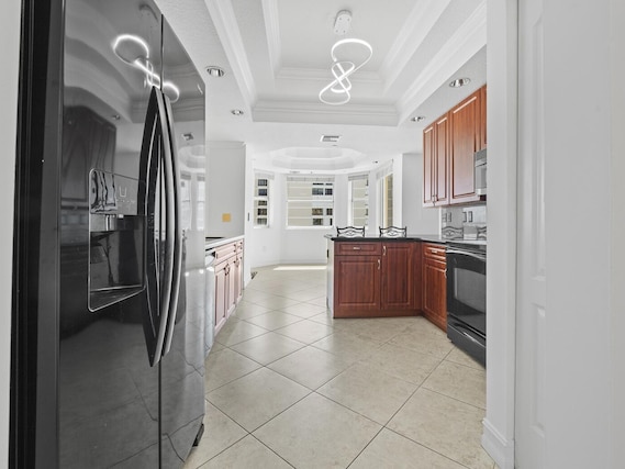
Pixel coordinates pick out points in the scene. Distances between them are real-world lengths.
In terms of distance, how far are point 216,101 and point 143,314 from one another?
125 inches

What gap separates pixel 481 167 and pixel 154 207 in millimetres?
2778

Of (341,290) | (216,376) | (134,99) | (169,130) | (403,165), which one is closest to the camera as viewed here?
(134,99)

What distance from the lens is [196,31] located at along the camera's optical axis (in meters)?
2.21

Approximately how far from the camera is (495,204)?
1.38 metres

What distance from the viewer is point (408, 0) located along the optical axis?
244 cm

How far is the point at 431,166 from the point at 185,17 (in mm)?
3058

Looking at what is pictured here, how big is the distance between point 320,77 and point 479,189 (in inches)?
95.1

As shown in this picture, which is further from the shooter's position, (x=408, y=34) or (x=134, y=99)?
(x=408, y=34)

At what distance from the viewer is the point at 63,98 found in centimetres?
57

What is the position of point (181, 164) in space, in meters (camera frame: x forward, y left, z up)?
(1.13, 0.52, 0.28)

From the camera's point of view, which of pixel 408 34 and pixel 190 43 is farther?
pixel 408 34

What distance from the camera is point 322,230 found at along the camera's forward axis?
803cm

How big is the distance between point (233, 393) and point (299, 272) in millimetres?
4836

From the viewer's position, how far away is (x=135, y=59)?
83 centimetres

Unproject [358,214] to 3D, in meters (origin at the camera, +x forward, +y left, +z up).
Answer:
(7.68, -1.26, 0.54)

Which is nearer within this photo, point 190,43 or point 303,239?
point 190,43

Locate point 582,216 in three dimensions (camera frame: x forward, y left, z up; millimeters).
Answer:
(604, -588, 38)

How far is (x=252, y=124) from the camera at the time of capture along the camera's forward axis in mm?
4095

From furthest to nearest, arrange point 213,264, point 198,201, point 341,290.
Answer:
1. point 341,290
2. point 213,264
3. point 198,201

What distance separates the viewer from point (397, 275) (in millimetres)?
3450

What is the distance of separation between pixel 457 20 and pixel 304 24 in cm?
141

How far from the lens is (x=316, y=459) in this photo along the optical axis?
1.33 m
